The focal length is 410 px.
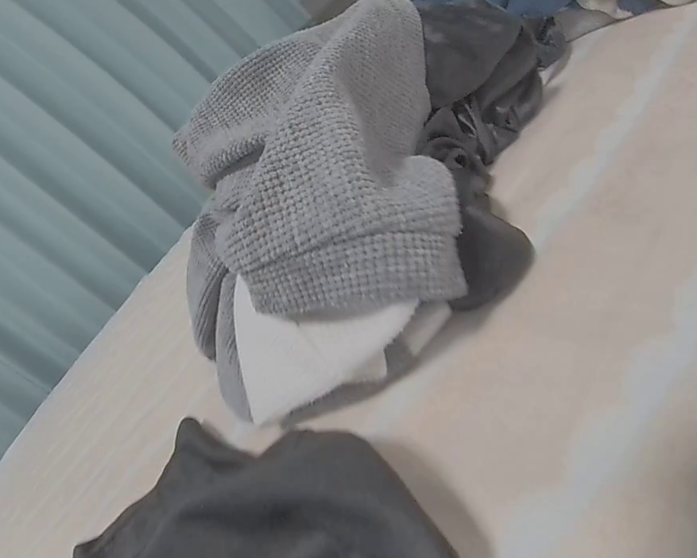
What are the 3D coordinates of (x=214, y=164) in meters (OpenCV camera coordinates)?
(-0.064, -0.058, 0.199)

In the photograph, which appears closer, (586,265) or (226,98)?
(586,265)

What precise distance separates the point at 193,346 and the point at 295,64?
0.24m

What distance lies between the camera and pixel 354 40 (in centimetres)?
18.3

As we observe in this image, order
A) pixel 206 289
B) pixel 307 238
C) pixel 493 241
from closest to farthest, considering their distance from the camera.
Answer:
pixel 307 238 → pixel 493 241 → pixel 206 289

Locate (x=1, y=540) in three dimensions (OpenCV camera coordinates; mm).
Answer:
(-477, 342, 362)

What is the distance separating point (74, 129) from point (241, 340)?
1.30 metres

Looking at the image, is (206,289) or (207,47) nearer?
(206,289)

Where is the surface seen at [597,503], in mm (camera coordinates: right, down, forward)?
(64, 51, 86)

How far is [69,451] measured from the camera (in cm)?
39.8

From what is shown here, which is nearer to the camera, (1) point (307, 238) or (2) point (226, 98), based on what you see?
(1) point (307, 238)

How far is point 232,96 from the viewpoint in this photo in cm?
21.4

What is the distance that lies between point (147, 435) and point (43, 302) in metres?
1.23

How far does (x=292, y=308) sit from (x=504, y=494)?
0.300ft

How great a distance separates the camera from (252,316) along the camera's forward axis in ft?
0.60

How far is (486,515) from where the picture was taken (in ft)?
0.33

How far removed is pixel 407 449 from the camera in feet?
0.44

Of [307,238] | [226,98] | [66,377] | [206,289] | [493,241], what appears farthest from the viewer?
[66,377]

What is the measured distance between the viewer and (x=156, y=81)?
46.46 inches

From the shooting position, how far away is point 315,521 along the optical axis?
0.355ft

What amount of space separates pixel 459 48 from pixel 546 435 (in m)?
0.20

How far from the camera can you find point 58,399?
2.482 ft

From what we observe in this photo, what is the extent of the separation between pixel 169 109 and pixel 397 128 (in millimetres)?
1272
